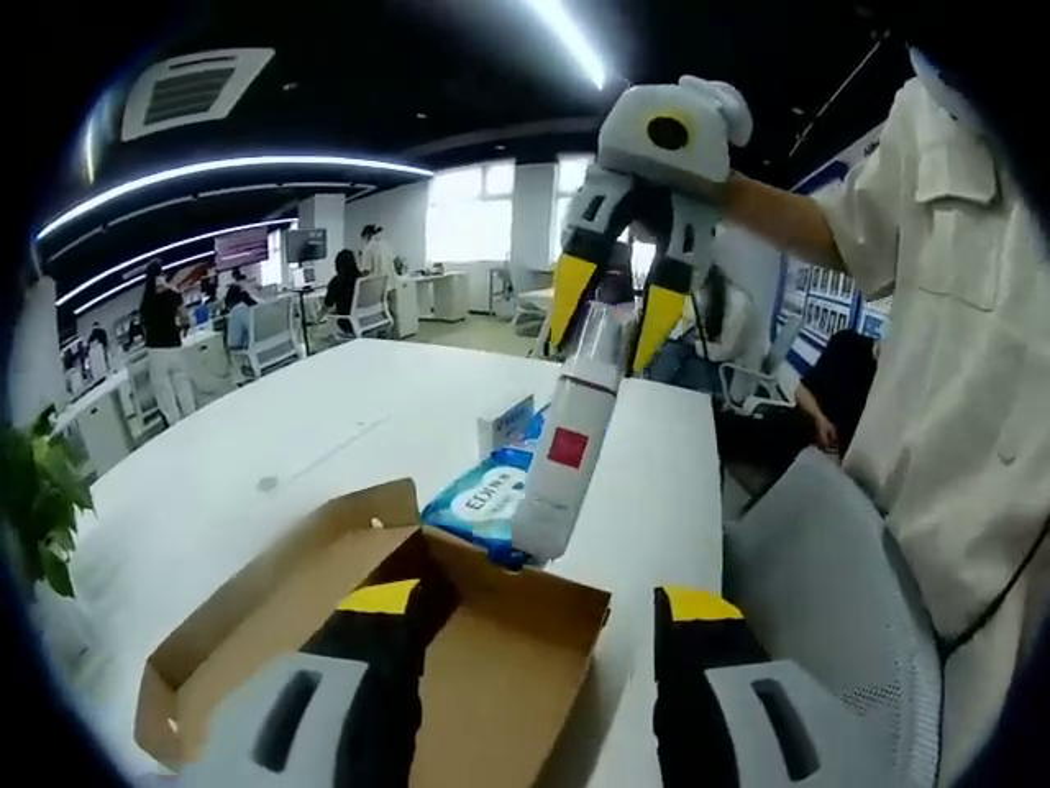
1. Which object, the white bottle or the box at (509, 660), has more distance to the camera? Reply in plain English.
The box is the more distant one.
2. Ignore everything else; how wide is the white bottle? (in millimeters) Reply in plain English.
It's about 26 mm across.
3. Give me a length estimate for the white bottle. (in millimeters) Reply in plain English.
Around 121 mm long.
